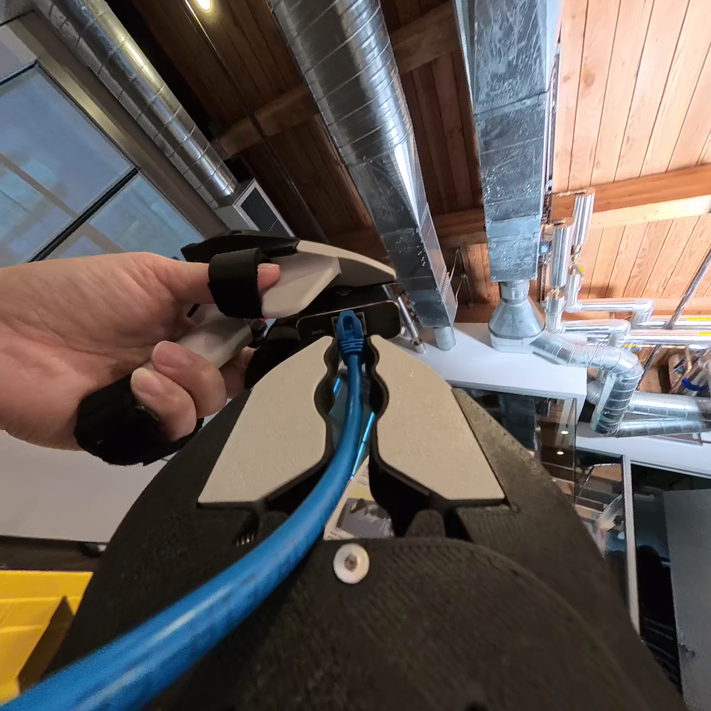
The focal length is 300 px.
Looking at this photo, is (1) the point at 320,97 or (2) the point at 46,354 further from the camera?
(1) the point at 320,97

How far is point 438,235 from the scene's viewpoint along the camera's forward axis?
2.559m

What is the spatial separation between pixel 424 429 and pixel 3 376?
0.148 m

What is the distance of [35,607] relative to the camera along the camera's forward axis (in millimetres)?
338

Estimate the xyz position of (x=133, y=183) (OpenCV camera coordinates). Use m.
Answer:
(-1.874, -1.457, 2.522)

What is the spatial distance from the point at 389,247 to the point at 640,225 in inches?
73.29

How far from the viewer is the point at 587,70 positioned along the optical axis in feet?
5.407

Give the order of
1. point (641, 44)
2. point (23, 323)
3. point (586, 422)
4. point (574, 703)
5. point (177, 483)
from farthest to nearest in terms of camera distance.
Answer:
1. point (586, 422)
2. point (641, 44)
3. point (23, 323)
4. point (177, 483)
5. point (574, 703)

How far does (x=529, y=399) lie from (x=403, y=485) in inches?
169.87

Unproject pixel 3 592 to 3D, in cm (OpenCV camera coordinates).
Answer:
(-37.9, 25.4, 32.0)

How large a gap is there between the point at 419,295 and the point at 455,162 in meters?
1.031

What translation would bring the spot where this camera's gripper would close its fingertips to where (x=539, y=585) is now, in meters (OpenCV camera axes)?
(0.031, 0.044, -0.097)

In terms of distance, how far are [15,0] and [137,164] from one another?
2.947 feet

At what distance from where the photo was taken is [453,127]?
6.860ft

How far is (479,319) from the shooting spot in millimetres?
3362

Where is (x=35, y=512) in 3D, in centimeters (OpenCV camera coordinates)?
(-223.5, 109.8, 208.3)

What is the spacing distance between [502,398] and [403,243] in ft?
8.928

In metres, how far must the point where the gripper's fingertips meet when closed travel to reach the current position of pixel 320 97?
1.936

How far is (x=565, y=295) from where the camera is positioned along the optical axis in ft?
8.083

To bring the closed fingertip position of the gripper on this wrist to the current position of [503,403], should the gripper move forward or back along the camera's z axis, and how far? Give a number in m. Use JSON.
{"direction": "forward", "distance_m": 3.883}

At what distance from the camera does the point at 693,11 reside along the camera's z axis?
1.387 metres

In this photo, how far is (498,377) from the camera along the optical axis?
9.504 feet

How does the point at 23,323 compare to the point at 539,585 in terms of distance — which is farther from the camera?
the point at 23,323

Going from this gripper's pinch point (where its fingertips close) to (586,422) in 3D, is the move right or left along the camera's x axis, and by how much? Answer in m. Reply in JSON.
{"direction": "right", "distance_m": 2.622}

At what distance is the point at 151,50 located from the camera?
2.172 m

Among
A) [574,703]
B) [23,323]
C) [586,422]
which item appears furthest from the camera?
[586,422]
